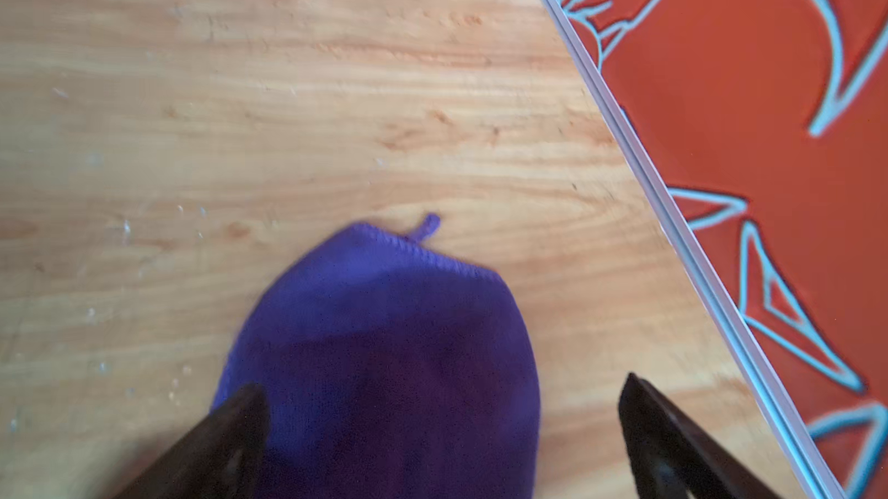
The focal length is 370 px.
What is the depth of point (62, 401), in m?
0.135
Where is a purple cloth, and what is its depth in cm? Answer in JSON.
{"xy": [386, 325], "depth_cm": 17.7}
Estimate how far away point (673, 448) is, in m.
0.075
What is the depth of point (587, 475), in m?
0.166
